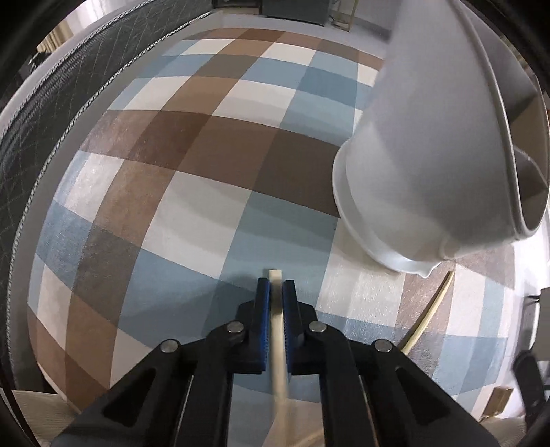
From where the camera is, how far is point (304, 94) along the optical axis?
0.171 meters

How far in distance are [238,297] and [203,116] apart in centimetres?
15.0

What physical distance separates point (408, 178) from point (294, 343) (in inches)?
2.97

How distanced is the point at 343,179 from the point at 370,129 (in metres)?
0.044

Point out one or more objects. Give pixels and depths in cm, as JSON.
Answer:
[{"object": "pale chopstick", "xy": [276, 316], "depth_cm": 11.7}, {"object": "tablecloth", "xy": [206, 164], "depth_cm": 14.3}]

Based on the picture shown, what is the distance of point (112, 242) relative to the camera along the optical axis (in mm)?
123

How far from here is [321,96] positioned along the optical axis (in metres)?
0.172

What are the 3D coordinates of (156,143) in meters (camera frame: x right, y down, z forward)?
(-0.099, -0.077, 0.147)

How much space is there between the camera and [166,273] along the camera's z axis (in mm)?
121

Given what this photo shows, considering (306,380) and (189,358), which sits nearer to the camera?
(189,358)

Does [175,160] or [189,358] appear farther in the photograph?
[175,160]

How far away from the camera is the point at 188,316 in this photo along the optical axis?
0.377ft

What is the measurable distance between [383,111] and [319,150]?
0.089 meters

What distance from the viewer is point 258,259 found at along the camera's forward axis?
0.127 meters

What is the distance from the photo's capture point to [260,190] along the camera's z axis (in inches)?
5.49

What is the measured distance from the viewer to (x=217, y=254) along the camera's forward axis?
126 mm

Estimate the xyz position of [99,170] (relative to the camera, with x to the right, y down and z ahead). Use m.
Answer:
(-0.162, -0.059, 0.138)
